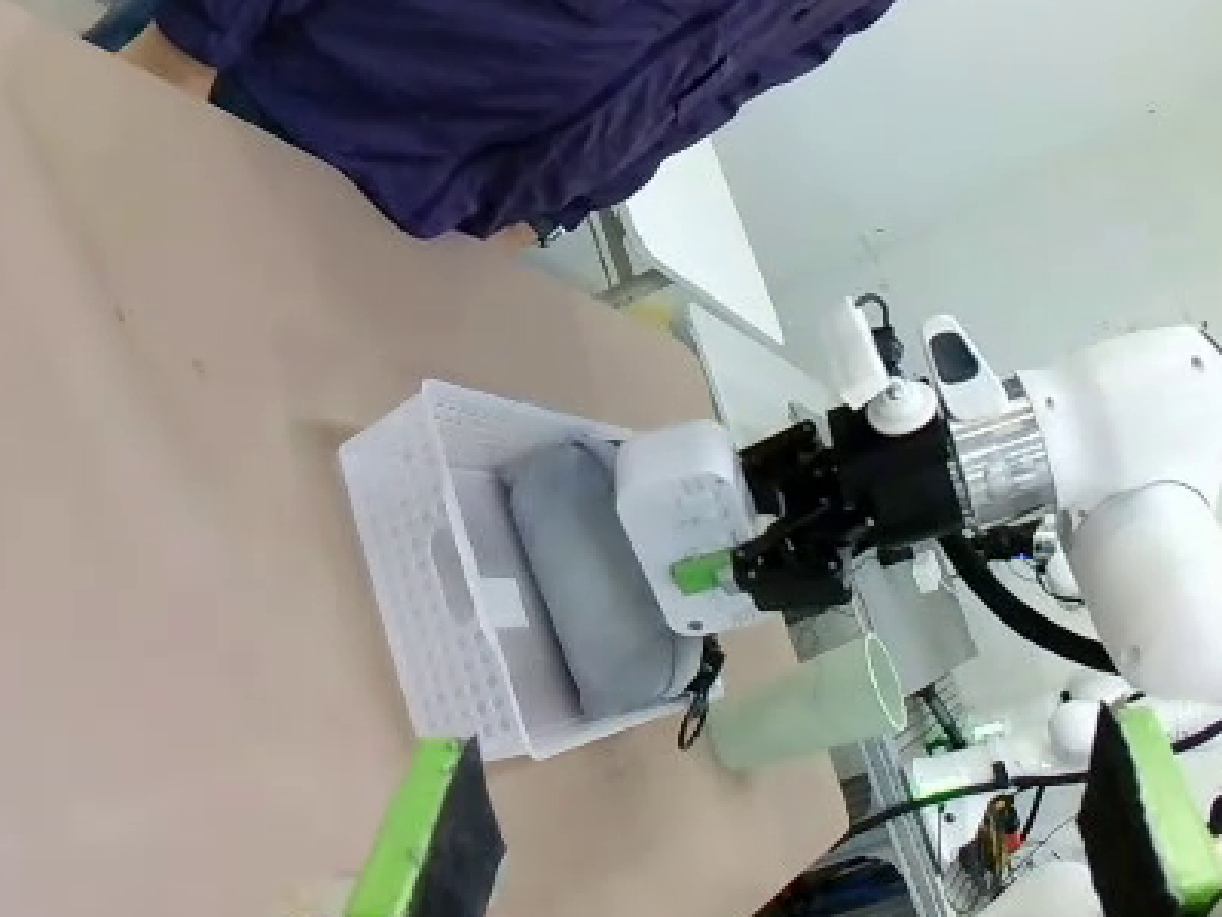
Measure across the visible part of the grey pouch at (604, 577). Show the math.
True span ~ 18.1 cm
Edge pixels: (556, 446), (652, 704)
Apparent span = sqrt((652 - 556)**2 + (704 - 446)**2) = 275 px
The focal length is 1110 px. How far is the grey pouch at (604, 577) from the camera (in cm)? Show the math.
Depth = focal length * true span / apparent span = 1110 * 18.1 / 275 = 73.1 cm
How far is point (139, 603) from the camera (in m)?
0.434
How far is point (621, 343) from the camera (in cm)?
110.4
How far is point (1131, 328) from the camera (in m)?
3.317
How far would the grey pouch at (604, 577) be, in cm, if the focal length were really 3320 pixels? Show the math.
Depth = focal length * true span / apparent span = 3320 * 18.1 / 275 = 218.5 cm
